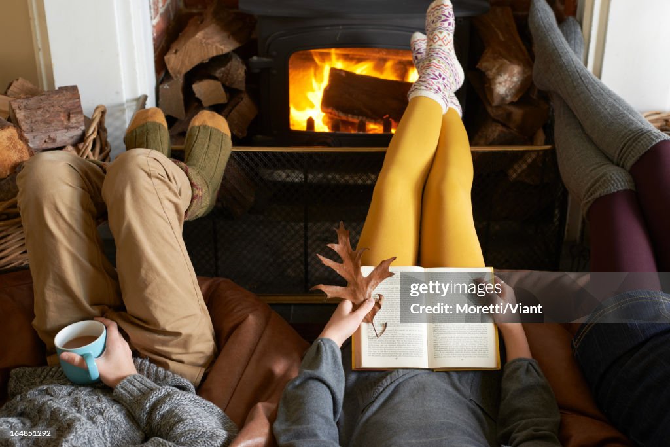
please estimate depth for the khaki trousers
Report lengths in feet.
6.0 ft
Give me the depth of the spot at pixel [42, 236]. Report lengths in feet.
6.0 ft
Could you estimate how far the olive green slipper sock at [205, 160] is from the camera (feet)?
7.0 ft
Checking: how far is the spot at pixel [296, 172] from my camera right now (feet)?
7.6 ft
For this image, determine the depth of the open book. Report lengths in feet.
6.0 ft
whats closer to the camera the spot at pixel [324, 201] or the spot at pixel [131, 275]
The spot at pixel [131, 275]
